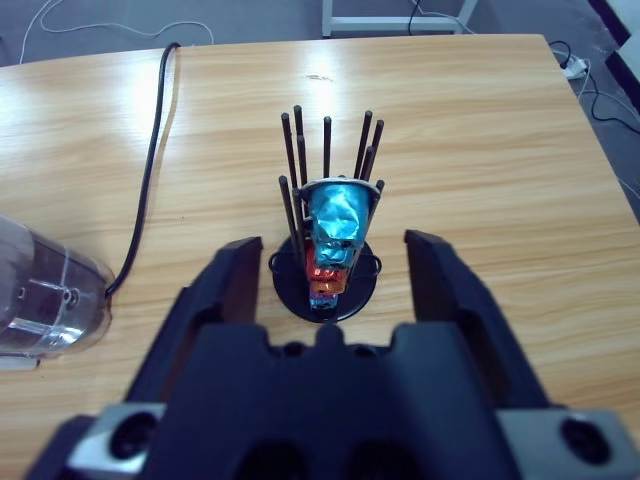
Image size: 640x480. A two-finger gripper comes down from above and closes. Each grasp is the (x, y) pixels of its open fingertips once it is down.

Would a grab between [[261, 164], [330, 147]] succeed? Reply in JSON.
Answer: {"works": true}

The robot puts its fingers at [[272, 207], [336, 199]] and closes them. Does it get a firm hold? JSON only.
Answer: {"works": false, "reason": "misses"}

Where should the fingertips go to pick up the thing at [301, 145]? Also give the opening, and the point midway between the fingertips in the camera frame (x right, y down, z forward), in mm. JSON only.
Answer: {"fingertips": [[266, 160], [325, 154]], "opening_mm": 32, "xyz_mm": [-18, -53, 163]}

